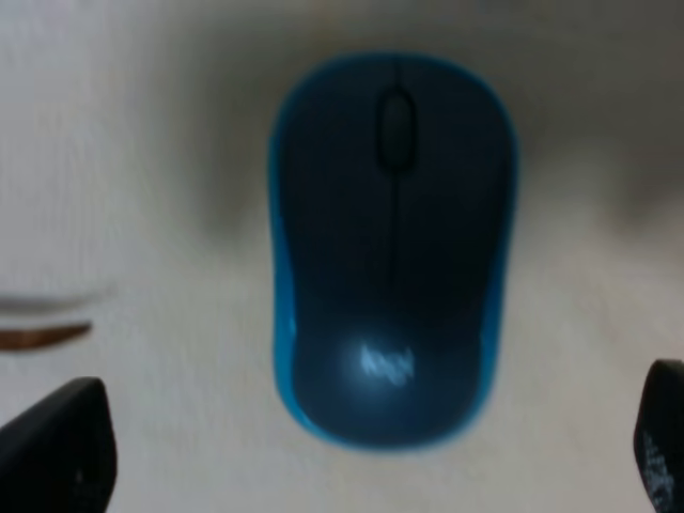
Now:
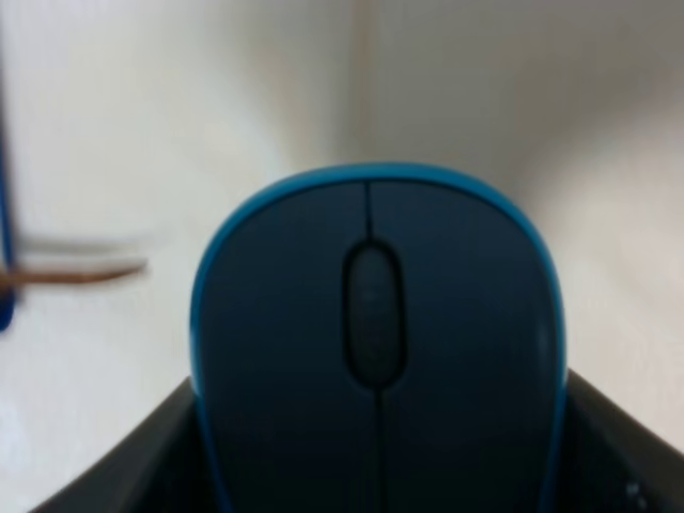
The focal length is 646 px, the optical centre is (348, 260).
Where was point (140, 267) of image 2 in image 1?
[83, 328]
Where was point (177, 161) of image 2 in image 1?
[122, 212]
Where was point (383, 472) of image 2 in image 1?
moved
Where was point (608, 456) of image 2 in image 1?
on the gripper
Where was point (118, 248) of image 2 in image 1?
[57, 306]
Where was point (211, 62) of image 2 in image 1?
[157, 106]
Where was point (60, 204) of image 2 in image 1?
out of view
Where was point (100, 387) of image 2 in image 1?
hidden
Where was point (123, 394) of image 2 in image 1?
hidden
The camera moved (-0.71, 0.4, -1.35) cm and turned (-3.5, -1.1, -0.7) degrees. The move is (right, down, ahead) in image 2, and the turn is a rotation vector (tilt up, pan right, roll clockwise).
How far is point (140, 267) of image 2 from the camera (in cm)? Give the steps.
Same point in image 1: (83, 328)
Lens distortion: small
Without the rotation = (83, 328) rotated by (3.5, 1.1, 0.7) degrees = (98, 285)
Disparity in x = 98 - 140 = -42 px
Pixels from centre = 98 - 348 = -250 px
Depth = (focal length × move right - pixels from centre × move ahead) / disparity = (646 × (-0.71) - (-250) × (-1.35)) / (-42) = (-458.66 - 337.5) / (-42) = -796.16 / (-42) = 19.0 cm
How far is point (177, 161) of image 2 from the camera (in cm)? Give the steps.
Same point in image 1: (122, 212)
Lens distortion: small
Without the rotation = (122, 212) rotated by (3.5, 1.1, 0.7) degrees = (135, 170)
Disparity in x = 135 - 177 = -42 px
Pixels from centre = 135 - 348 = -213 px
Depth = (focal length × move right - pixels from centre × move ahead) / disparity = (646 × (-0.71) - (-213) × (-1.35)) / (-42) = (-458.66 - 287.55) / (-42) = -746.21 / (-42) = 17.8 cm
